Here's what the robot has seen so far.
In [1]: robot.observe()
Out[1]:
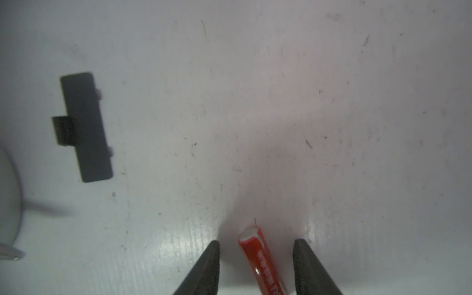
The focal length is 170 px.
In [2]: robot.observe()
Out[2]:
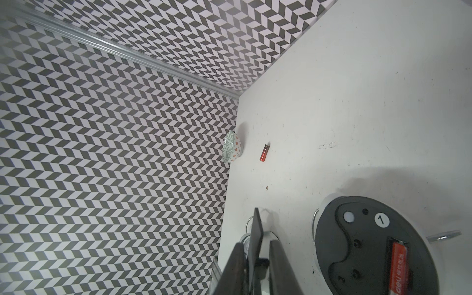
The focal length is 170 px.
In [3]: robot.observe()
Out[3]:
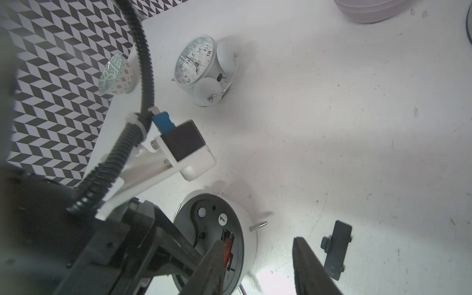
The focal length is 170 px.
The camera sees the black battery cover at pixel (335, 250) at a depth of 0.18 metres.
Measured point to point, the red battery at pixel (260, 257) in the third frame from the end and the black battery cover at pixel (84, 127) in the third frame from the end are 0.12 metres apart.
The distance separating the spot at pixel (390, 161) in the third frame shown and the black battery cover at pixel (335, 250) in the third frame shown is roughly 0.11 metres.
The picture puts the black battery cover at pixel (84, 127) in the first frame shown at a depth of 0.09 metres.
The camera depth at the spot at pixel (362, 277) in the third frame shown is 0.16 metres.
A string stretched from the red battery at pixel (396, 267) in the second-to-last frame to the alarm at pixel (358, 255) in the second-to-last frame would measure 0.03 metres.
